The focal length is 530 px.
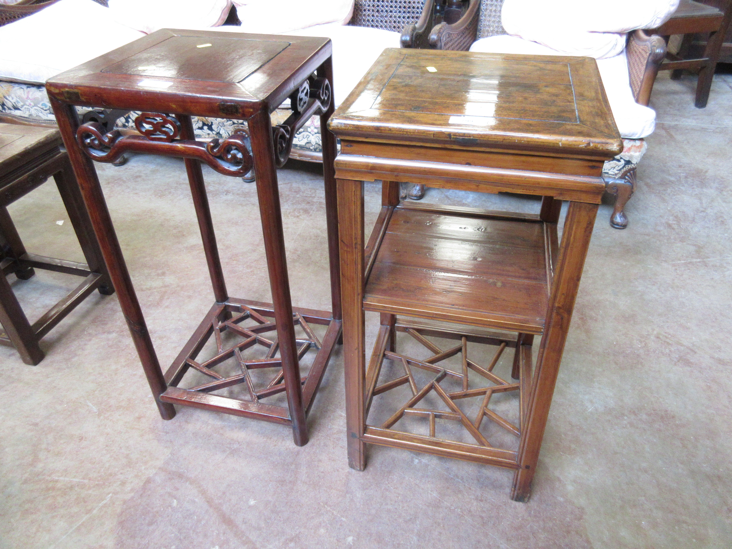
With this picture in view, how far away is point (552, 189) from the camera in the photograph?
34.0 inches

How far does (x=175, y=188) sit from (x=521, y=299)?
2101mm

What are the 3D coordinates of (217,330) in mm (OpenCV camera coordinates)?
(-466, 177, 1667)

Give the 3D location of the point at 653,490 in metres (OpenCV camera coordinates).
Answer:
(0.70, 0.53, 1.30)

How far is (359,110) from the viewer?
917 millimetres

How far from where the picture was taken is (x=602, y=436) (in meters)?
1.43

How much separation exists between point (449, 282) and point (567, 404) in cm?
67

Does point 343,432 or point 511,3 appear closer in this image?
point 343,432

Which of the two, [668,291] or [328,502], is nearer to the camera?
[328,502]

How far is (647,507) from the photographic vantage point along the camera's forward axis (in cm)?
126

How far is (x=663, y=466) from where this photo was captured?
1355mm

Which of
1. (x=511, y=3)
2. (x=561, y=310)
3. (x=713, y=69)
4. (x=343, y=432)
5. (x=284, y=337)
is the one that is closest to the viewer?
(x=561, y=310)

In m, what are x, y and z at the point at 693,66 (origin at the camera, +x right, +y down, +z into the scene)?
(2.10, -1.33, 3.40)

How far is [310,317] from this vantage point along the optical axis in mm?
1721

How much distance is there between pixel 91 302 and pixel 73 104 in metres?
1.10

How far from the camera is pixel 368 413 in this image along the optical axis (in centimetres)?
146

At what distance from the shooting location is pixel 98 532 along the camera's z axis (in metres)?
1.22

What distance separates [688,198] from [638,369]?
4.28ft

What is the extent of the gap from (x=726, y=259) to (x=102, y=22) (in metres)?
3.30

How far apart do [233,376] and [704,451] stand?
1.27 meters

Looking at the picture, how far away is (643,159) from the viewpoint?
2863 mm

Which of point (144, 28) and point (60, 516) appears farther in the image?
point (144, 28)

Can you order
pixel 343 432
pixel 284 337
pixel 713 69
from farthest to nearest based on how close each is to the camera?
pixel 713 69, pixel 343 432, pixel 284 337
